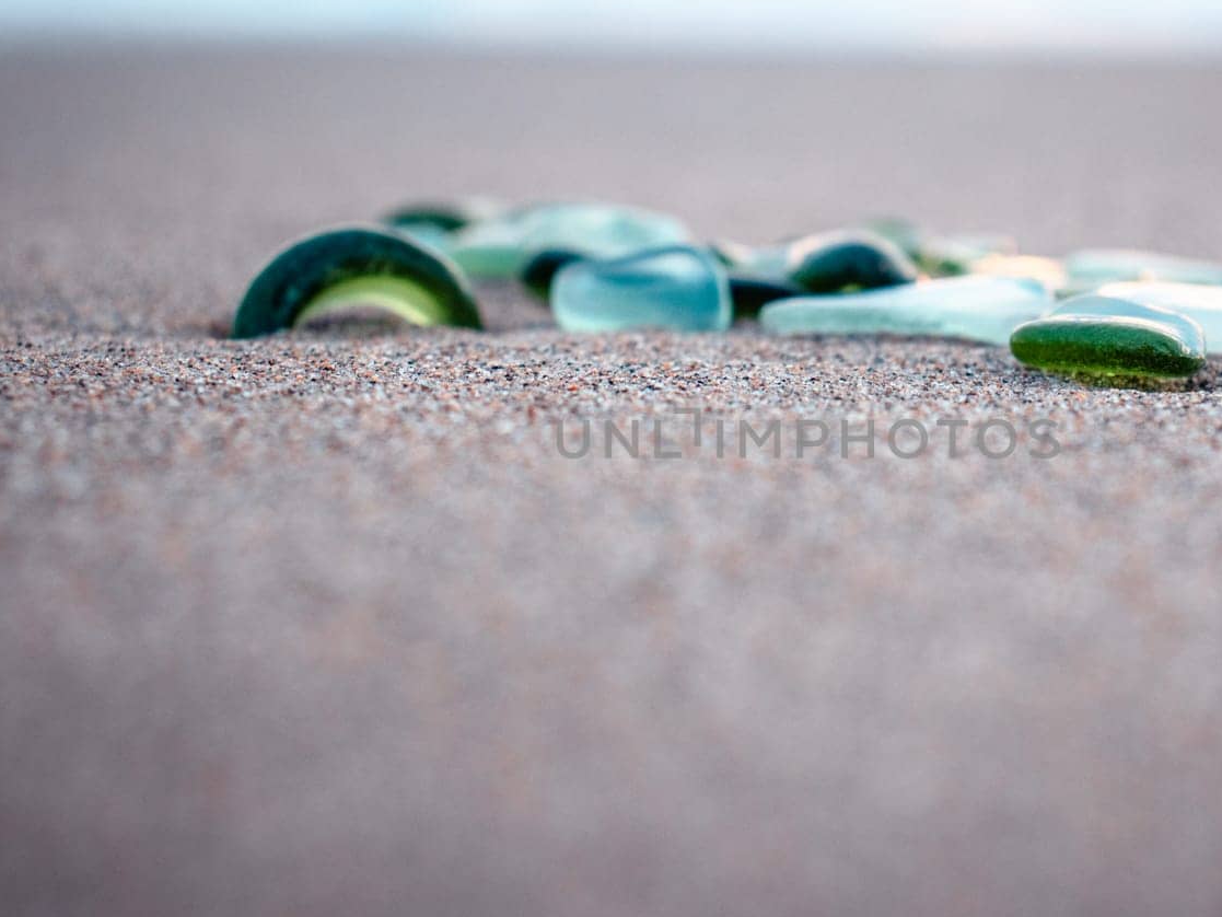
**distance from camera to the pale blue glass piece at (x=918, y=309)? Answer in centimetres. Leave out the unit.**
16.6

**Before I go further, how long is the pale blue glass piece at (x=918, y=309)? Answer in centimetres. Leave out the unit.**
3.1

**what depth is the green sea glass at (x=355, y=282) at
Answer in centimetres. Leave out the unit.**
16.2

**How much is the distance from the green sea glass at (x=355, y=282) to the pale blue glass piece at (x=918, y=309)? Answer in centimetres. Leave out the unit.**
6.0

